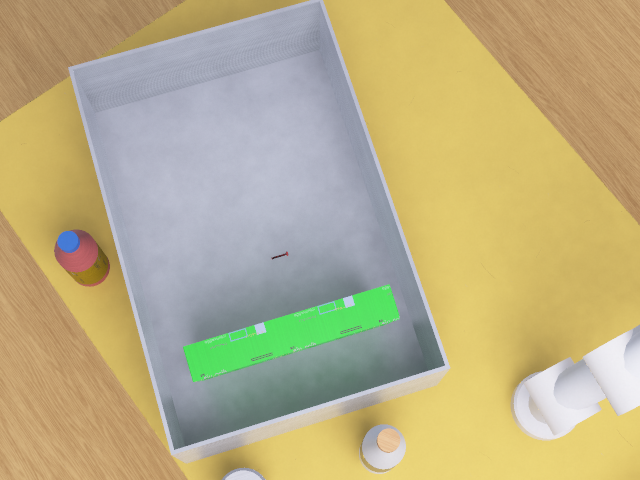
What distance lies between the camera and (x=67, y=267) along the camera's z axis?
1.539m

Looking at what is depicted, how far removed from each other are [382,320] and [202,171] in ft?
1.471

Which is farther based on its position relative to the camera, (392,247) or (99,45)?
(99,45)

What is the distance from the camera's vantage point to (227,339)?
140.9 centimetres

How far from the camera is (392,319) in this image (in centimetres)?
142.3

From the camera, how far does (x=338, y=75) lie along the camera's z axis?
1628 mm

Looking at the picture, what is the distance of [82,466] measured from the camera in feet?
7.938

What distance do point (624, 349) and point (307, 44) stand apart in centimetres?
75.3

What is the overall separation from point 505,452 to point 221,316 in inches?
19.03

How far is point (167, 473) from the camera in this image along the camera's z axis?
2.416 meters

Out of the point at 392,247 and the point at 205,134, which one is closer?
the point at 392,247

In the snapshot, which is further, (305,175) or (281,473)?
(305,175)

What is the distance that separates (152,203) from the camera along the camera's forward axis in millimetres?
1681

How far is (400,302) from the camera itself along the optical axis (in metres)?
1.637

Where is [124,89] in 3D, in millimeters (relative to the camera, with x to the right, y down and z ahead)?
(-315, -243, 1676)

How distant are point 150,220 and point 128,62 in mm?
254

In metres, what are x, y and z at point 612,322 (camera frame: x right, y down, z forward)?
(0.459, 0.130, 1.632)
